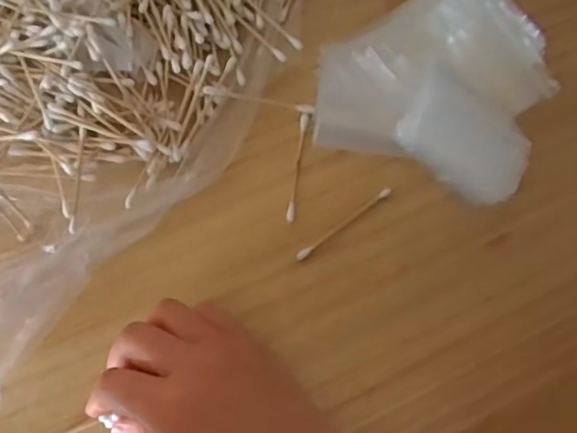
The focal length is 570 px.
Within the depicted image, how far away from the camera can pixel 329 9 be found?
0.40 meters

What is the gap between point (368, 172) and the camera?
359 millimetres

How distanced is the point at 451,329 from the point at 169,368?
16.4 cm

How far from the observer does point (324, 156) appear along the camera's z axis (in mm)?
364

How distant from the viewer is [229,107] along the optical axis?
0.36 metres

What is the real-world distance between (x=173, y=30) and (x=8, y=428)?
255mm

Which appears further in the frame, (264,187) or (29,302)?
(264,187)

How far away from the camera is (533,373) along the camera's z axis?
329 millimetres

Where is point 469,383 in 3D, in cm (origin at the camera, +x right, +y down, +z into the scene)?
(10.3, 9.5, 32.7)

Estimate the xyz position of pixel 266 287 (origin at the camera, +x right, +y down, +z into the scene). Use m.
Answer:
(-0.013, 0.042, 0.341)

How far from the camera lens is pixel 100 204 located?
0.34 metres

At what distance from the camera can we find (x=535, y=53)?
1.185ft

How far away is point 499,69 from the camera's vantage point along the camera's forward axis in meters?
0.36

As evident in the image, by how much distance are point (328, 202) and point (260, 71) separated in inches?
3.85

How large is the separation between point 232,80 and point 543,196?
209mm

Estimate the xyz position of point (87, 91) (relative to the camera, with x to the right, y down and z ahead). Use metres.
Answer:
(-0.122, -0.075, 0.347)

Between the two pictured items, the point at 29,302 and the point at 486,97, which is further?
the point at 486,97

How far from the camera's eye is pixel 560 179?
36.2cm

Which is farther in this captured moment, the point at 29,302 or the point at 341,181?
the point at 341,181

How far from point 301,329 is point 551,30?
0.882 ft

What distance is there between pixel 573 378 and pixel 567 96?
18.2cm
